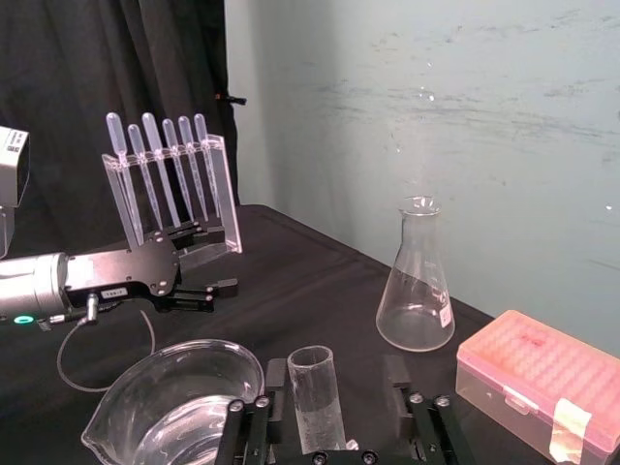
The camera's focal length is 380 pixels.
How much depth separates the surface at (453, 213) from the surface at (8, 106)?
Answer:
17.1cm.
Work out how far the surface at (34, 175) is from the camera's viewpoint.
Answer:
100.2cm.
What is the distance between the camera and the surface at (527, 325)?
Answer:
34.0cm.
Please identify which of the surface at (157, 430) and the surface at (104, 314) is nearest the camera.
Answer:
The surface at (157, 430).
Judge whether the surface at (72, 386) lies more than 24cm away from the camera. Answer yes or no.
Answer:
Yes.
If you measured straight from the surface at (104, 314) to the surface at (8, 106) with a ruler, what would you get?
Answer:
76.7cm.
